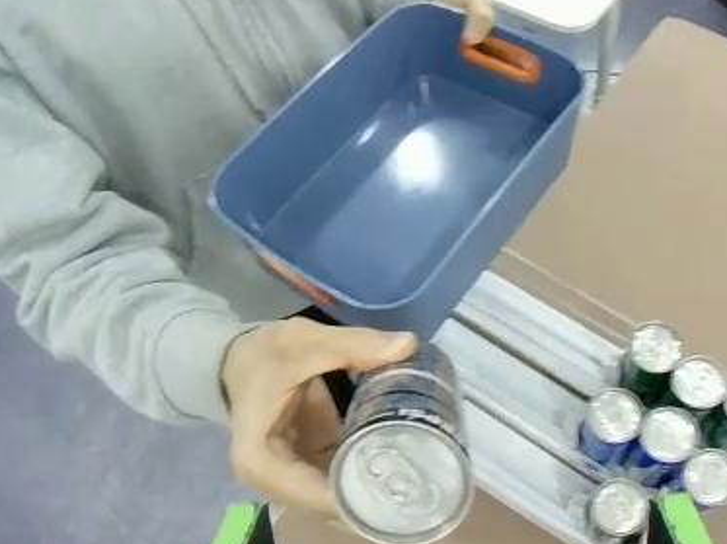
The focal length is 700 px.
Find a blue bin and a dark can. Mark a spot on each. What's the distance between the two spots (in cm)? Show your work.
Blue bin: at (396, 172), depth ≈ 61.8 cm
Dark can: at (657, 348), depth ≈ 63.9 cm
Gap across the image ≈ 28.9 cm
Depth gap = 63.9 − 61.8 = 2.1 cm
Straight-line distance = √(gap across the image² + depth gap²) = √(28.9² + 2.1²) = 29.0 cm
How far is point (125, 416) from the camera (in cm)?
174.5
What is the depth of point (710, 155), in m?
0.894
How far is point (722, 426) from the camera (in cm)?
62.9
